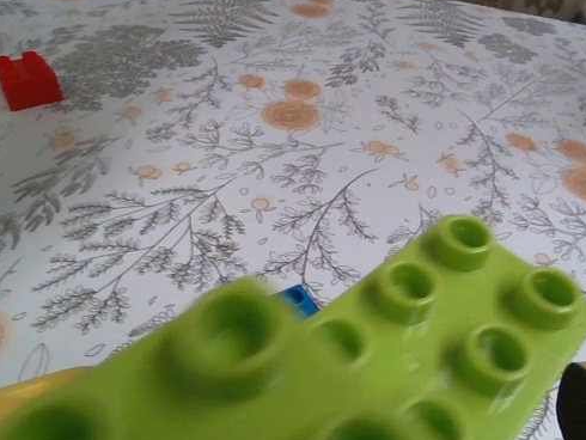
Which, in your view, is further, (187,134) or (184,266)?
(187,134)

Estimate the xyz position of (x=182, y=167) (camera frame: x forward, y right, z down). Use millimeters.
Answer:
(272, -63, -30)

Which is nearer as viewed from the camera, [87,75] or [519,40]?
[87,75]

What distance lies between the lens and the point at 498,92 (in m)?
0.370

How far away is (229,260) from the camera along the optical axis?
0.221 metres

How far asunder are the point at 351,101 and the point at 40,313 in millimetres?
243

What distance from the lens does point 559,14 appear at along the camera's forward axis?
1.894 feet

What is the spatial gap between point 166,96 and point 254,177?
0.365ft

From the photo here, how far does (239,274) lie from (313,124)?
0.140 meters

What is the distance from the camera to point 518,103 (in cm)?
35.7

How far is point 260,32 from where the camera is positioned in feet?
1.407

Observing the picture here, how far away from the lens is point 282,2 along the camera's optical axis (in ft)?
1.627

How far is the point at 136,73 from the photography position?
1.163ft

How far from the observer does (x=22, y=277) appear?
0.208 metres

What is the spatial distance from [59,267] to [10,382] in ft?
0.179

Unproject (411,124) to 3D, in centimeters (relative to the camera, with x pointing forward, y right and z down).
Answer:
(32.3, 8.4, -6.7)

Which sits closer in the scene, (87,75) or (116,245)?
(116,245)
